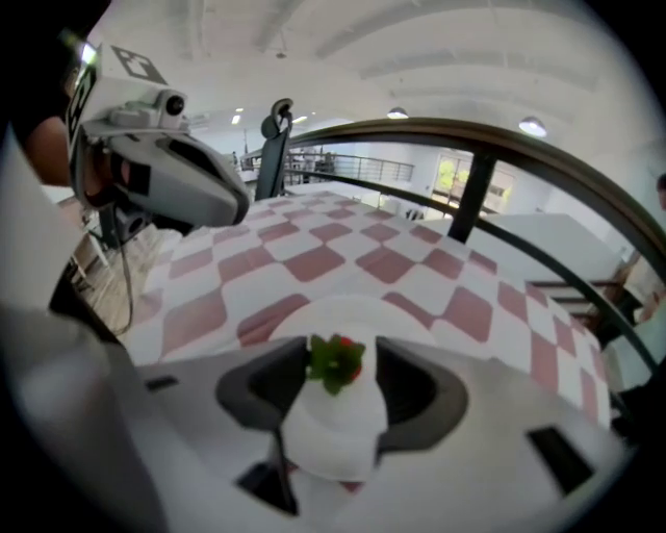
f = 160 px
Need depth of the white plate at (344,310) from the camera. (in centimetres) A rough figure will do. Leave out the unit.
16
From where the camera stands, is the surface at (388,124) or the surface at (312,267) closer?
surface at (312,267)
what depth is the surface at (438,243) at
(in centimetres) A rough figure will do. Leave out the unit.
31
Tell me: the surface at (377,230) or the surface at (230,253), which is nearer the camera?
surface at (230,253)
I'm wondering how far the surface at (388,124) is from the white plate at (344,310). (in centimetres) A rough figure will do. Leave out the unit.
58
